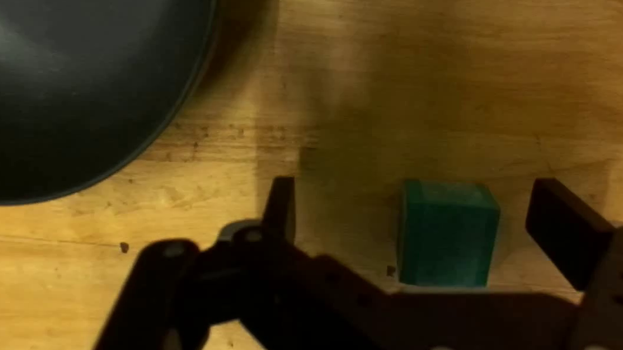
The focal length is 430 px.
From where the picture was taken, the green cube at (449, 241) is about 0.163 m away.
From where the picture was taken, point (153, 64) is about 0.179 m away.
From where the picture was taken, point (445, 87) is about 0.174 m away.
